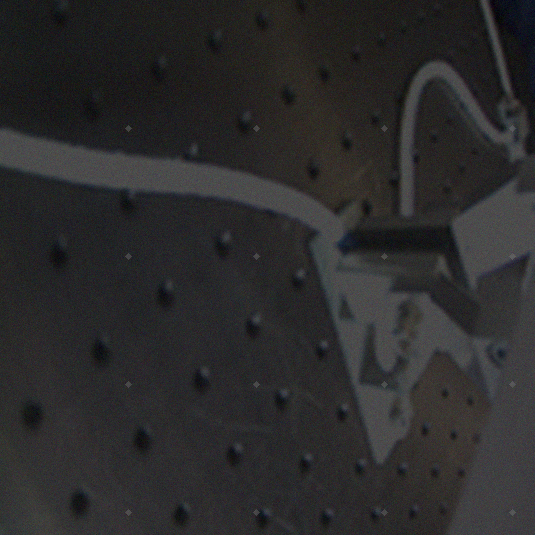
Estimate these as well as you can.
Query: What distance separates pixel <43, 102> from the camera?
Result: Around 0.114 m.
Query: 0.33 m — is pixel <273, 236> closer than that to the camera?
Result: Yes.
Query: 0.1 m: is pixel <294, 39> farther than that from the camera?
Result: Yes.
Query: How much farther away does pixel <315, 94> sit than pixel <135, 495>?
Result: That's about 0.053 m.
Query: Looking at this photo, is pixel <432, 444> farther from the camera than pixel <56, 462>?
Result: Yes.
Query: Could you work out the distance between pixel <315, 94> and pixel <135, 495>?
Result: Roughly 0.137 m in a straight line.
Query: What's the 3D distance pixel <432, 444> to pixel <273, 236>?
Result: Looks like 0.141 m.
